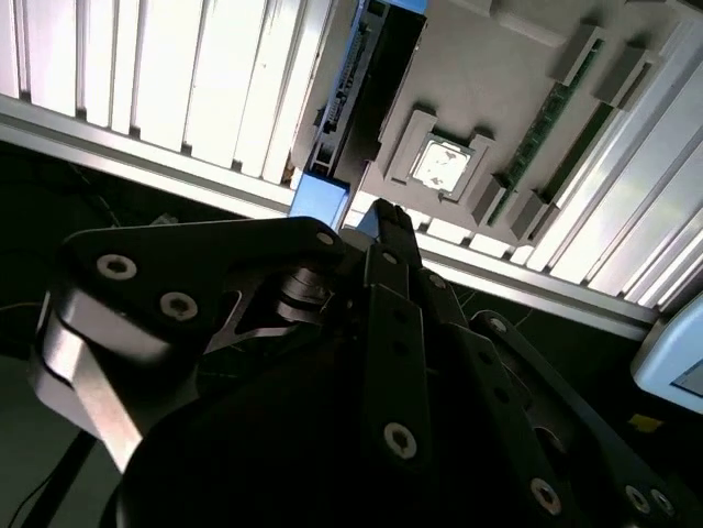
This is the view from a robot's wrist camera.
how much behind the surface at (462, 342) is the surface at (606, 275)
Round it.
29 cm.
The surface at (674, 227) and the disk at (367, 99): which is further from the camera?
The surface at (674, 227).
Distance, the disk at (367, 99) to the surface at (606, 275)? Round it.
32 cm.
